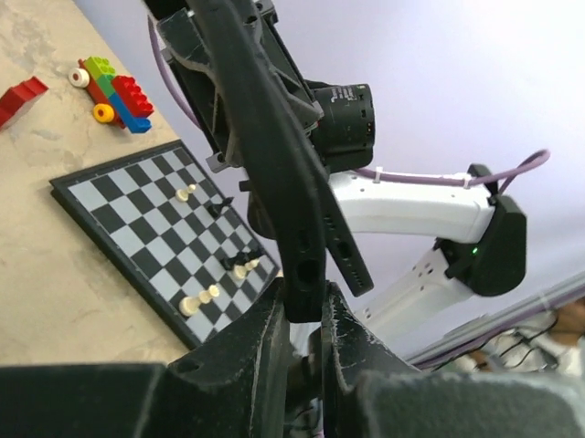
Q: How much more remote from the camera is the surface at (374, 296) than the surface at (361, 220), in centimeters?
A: 46.0 cm.
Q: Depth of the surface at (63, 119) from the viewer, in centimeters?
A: 56.7 cm.
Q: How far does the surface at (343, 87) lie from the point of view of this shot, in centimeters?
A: 32.3 cm.
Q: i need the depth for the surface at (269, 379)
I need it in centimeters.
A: 8.8 cm.
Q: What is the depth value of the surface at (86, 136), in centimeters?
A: 58.4 cm.
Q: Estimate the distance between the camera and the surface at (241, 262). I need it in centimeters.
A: 67.2 cm.
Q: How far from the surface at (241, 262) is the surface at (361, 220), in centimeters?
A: 33.2 cm.
